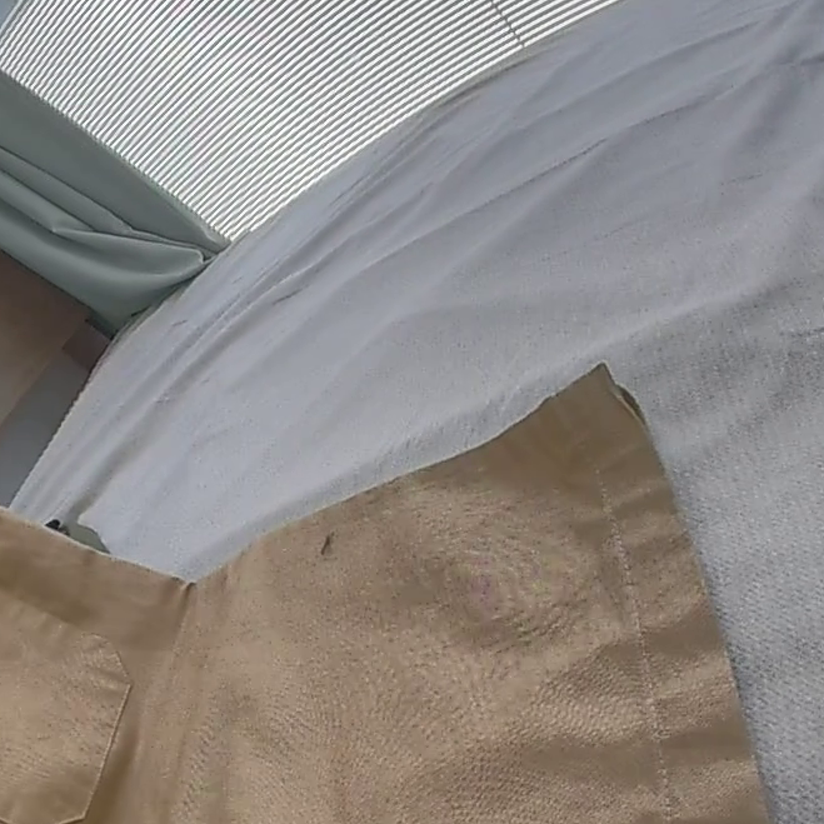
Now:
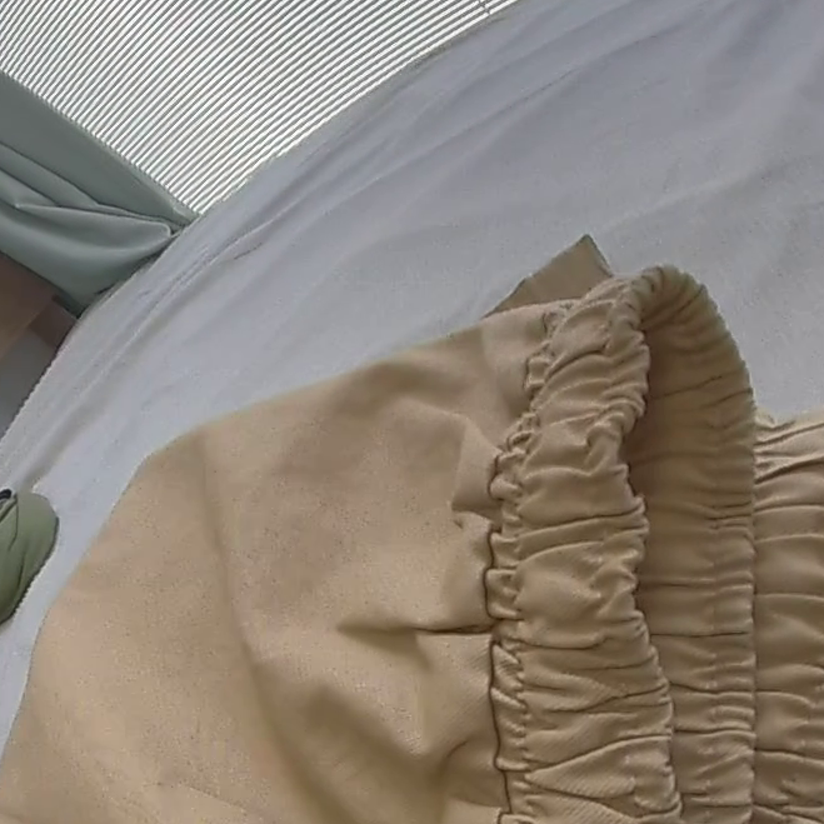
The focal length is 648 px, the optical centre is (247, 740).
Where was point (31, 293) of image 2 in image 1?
[66, 314]
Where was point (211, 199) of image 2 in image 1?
[242, 226]
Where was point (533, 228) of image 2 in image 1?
[560, 324]
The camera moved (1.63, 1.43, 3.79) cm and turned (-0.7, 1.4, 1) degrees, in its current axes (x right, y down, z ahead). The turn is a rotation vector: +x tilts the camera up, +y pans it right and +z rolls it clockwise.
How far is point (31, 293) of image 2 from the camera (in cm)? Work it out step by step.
Same point in image 1: (66, 314)
Lens distortion: too large to triangulate
Depth ≈ 114.7 cm
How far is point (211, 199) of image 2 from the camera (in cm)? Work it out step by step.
Same point in image 1: (242, 226)
Lens distortion: too large to triangulate
Depth ≈ 100.7 cm
